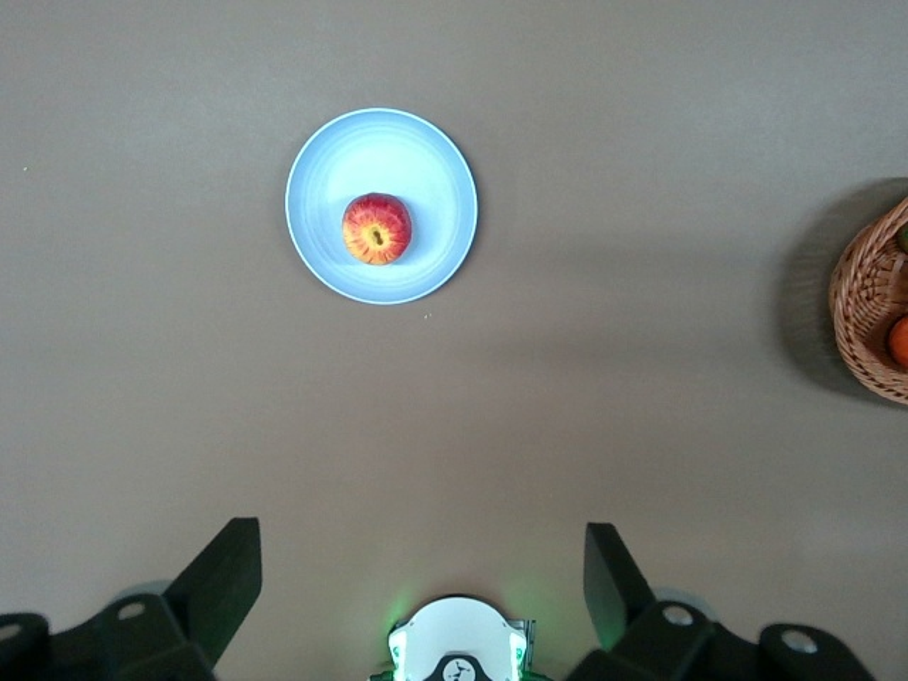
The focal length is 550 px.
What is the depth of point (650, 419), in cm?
66.9
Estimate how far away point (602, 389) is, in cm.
65.6
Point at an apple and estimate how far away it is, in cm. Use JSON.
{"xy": [376, 226], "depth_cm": 53.7}
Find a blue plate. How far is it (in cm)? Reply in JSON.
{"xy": [371, 149], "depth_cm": 57.1}
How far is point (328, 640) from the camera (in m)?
0.77
